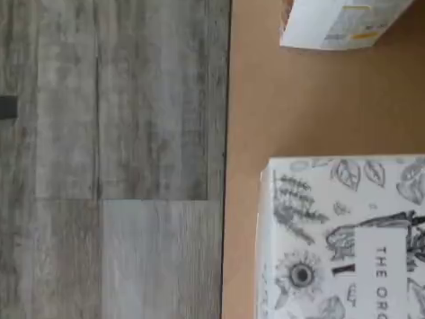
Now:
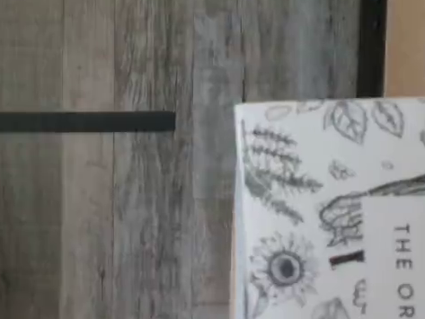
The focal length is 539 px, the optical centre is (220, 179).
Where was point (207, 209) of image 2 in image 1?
[52, 211]
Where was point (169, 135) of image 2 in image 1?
[9, 123]
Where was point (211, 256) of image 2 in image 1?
[56, 266]
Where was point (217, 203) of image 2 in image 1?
[65, 203]
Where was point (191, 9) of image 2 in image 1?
out of view
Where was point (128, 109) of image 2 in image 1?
out of view
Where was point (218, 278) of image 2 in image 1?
[64, 291]
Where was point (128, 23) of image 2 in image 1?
out of view
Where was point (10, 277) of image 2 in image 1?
out of view
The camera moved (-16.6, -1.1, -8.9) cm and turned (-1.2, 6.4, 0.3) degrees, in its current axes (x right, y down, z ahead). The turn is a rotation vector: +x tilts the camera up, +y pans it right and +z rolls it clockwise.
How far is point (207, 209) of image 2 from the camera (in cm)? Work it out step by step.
Match in image 1: (52, 211)
Lens distortion: small
Without the rotation = (52, 211) rotated by (1.2, -6.4, -0.3) degrees = (-16, 202)
Shift in x = -16 - 207 = -223 px
Pixels from centre = -16 - 220 = -236 px
Depth = (focal length · move right - pixels from centre · move ahead) / shift = (539 · (-16.6) - (-236) · (-8.9)) / (-223) = (-8947.4 - 2100.4) / (-223) = -11047.8 / (-223) = 49.5 cm
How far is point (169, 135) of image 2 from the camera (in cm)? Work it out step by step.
Match in image 1: (9, 123)
Lens distortion: small
Without the rotation = (9, 123) rotated by (1.2, -6.4, -0.3) degrees = (-65, 110)
Shift in x = -65 - 169 = -234 px
Pixels from centre = -65 - 220 = -285 px
Depth = (focal length · move right - pixels from centre · move ahead) / shift = (539 · (-16.6) - (-285) · (-8.9)) / (-234) = (-8947.4 - 2536.5) / (-234) = -11483.9 / (-234) = 49.1 cm
